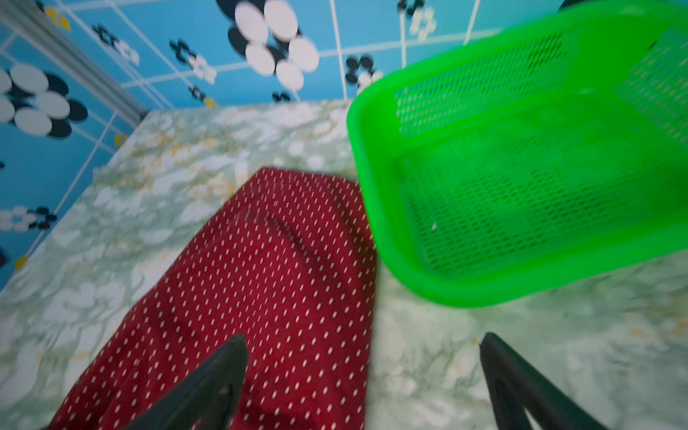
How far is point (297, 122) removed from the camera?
462 millimetres

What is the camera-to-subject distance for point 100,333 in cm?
33.5

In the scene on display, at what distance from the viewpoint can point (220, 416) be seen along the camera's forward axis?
0.08 m

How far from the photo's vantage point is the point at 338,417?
22.5 centimetres

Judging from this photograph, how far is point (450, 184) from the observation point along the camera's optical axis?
0.33 m

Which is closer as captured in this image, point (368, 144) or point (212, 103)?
point (368, 144)

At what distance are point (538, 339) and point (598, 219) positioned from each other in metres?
0.15

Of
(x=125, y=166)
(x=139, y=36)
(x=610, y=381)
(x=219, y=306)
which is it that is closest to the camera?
(x=610, y=381)

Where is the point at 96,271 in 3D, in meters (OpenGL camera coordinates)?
(-0.423, -0.093, -0.392)

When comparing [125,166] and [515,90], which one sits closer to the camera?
[515,90]

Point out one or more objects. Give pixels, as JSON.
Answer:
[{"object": "green mesh basket", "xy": [357, 149]}]

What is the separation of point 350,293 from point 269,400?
0.13 metres

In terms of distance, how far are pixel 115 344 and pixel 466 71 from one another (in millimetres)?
554

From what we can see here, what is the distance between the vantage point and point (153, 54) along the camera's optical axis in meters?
0.49

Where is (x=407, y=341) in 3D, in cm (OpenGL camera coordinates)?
(5.5, -12.7, -25.1)

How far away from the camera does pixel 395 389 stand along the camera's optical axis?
0.23 metres

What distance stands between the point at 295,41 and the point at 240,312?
41.6 cm

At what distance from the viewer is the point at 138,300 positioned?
1.137 feet
